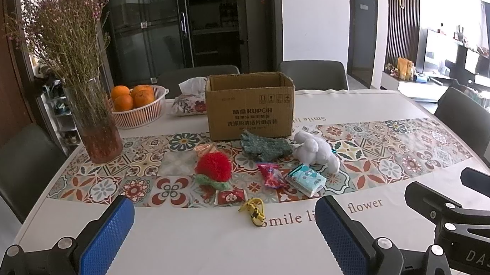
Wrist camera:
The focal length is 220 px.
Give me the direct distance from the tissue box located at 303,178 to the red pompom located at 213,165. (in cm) 18.6 cm.
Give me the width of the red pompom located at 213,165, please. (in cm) 7.0 cm.
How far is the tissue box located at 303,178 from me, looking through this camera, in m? 0.429 m.
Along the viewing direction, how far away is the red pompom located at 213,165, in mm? 434 mm.
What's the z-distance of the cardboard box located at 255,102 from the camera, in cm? 54.9 cm.
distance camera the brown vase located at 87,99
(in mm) 479 mm.
